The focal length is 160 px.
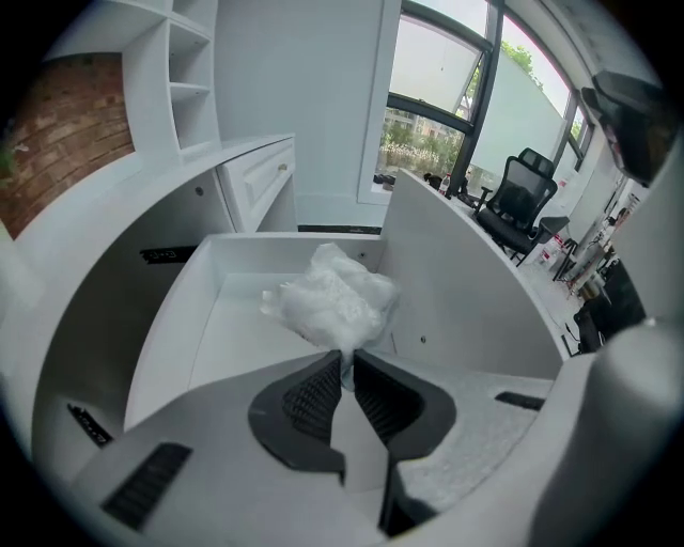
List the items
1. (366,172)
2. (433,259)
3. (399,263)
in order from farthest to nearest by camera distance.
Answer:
1. (366,172)
2. (399,263)
3. (433,259)

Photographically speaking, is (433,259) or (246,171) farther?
(246,171)

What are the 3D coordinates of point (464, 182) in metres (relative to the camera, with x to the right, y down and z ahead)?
(1.247, -0.924, 1.307)

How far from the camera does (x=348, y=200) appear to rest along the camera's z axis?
1.159 m

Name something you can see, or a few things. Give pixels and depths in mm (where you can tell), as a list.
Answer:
- drawer [452,301]: 118 mm
- wad [333,299]

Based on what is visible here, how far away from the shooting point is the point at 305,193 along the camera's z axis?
1.089 m

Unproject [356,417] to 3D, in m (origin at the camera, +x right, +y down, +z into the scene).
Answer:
(0.016, 0.179, 0.159)

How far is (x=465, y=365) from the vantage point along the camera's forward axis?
95mm

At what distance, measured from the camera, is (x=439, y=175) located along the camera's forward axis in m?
1.363

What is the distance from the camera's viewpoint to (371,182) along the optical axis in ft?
3.487

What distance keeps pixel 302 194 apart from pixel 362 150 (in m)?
0.514

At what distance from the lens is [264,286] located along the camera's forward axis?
27.0cm

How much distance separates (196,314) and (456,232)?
1.079 feet

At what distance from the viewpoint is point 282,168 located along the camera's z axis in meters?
0.444

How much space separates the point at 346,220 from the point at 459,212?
1231 mm

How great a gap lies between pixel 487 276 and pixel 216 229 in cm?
35.4

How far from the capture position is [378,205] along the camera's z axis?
1207 mm

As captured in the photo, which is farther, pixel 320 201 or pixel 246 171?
pixel 320 201
